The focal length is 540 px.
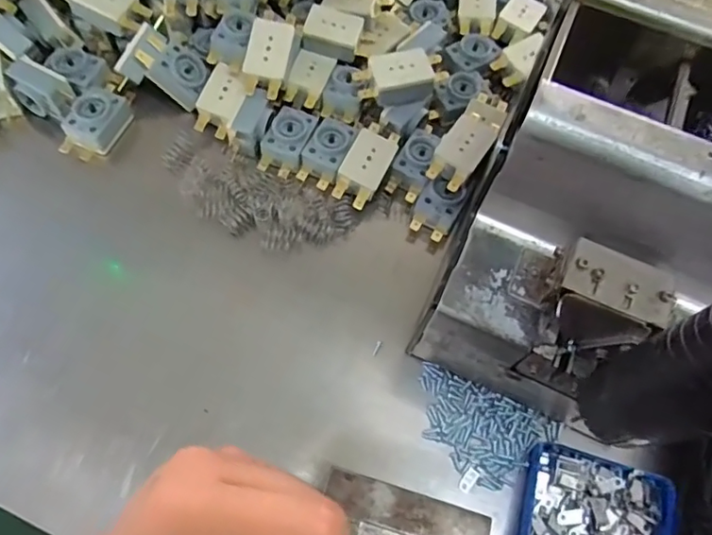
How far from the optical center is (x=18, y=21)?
1.194 ft

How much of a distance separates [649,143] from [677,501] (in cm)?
18.5

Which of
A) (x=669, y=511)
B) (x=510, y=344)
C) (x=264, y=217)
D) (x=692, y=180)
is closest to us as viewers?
(x=692, y=180)

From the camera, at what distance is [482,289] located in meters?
0.24

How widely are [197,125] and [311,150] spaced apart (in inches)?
3.13

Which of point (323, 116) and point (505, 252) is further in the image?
point (323, 116)

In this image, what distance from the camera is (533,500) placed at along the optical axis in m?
0.27

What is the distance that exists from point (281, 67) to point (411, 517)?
274 mm

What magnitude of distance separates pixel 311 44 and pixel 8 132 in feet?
0.69

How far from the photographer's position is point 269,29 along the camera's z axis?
0.34 m

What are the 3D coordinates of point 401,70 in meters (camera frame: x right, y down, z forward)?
(0.029, -0.124, 0.341)

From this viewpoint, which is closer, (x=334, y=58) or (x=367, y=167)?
(x=367, y=167)

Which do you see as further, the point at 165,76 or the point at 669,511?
the point at 165,76

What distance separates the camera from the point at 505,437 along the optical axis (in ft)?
0.95

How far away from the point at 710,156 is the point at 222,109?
0.27m

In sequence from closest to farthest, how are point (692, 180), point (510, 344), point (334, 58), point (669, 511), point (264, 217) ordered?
point (692, 180), point (510, 344), point (669, 511), point (264, 217), point (334, 58)

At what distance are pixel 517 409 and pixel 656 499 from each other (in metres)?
0.08

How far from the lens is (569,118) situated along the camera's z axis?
0.667 feet

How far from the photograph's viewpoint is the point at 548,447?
286 mm

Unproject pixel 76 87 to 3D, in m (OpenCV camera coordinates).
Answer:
(-0.184, -0.119, 0.357)

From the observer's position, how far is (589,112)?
8.06 inches

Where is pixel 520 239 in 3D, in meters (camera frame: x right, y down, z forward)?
(0.077, -0.013, 0.254)

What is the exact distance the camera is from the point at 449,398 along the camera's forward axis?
0.978 feet
